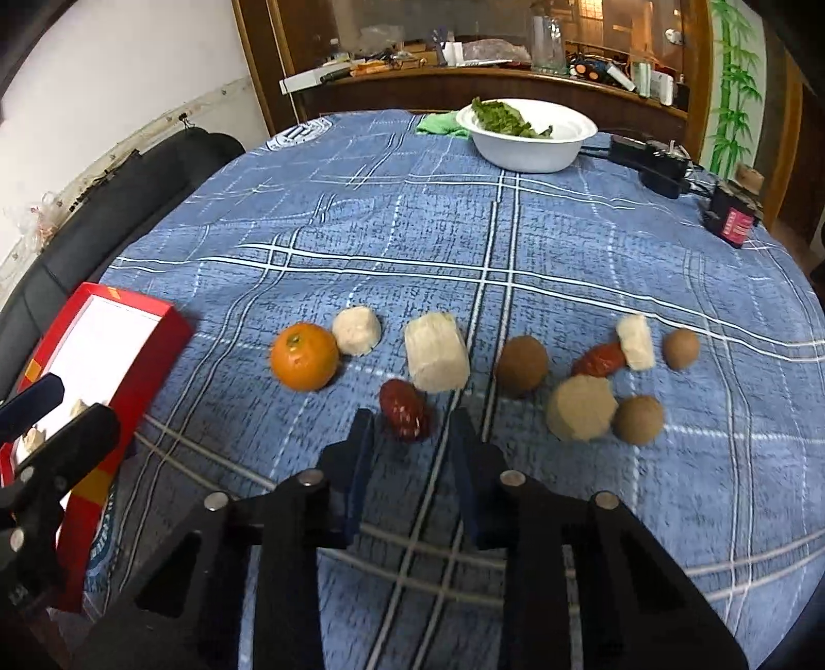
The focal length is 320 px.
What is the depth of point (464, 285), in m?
0.176
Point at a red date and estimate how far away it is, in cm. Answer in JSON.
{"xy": [405, 413], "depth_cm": 11.9}
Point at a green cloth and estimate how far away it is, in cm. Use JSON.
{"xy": [439, 124], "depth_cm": 36.5}
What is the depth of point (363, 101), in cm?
69.9
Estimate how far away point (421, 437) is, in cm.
12.1
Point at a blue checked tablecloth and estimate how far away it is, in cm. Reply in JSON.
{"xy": [464, 232], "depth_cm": 20.8}
